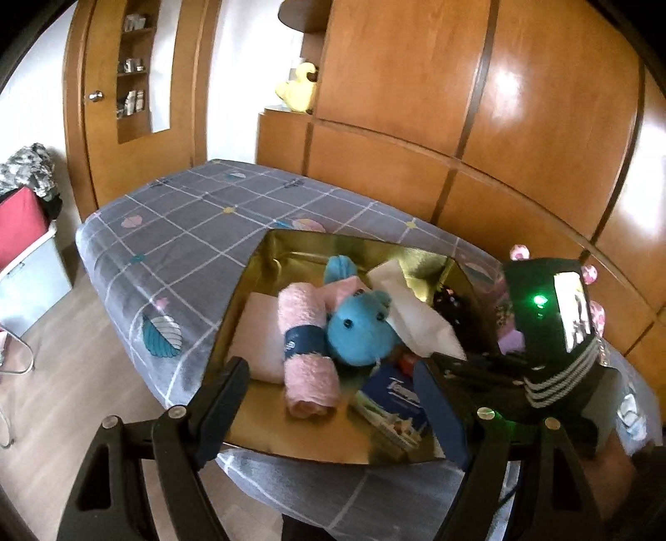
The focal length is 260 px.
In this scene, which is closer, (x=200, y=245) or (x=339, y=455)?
(x=339, y=455)

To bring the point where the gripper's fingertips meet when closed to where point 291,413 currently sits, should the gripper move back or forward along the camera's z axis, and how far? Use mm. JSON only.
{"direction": "forward", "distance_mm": 67}

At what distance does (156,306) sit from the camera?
0.884 feet

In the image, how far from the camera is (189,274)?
32.2 centimetres

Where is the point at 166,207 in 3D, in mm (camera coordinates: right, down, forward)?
(-359, -181, 457)

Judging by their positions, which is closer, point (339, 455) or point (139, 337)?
point (339, 455)

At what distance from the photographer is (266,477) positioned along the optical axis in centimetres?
17.0

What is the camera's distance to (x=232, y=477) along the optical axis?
0.586 ft

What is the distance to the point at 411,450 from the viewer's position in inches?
7.18

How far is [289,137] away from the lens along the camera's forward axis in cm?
65.2

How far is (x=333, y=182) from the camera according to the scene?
0.658 metres

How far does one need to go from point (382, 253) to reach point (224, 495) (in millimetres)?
728

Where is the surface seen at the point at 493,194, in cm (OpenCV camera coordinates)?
(36.0, -21.2, 45.2)

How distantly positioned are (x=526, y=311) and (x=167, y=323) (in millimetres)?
334

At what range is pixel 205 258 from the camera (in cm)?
35.2

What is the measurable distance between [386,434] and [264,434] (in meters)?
0.106

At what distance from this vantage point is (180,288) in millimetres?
298

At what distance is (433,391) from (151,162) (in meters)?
1.886

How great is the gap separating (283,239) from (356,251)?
10.6cm

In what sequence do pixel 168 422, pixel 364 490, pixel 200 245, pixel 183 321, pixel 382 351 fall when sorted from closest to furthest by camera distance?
pixel 168 422
pixel 364 490
pixel 382 351
pixel 183 321
pixel 200 245

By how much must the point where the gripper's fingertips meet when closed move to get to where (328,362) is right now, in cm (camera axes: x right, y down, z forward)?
(-0.2, 2.7, 8.3)

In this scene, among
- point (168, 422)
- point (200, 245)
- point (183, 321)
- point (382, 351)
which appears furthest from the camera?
point (200, 245)

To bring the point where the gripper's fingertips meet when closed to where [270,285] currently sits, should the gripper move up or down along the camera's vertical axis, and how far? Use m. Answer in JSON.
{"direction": "up", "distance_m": 0.040}

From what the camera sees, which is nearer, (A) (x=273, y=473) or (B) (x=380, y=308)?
(A) (x=273, y=473)

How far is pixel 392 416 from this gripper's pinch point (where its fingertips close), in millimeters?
110

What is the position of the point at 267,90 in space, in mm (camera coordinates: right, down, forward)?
(-351, -1114, 1076)

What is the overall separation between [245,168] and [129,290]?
1.752 feet
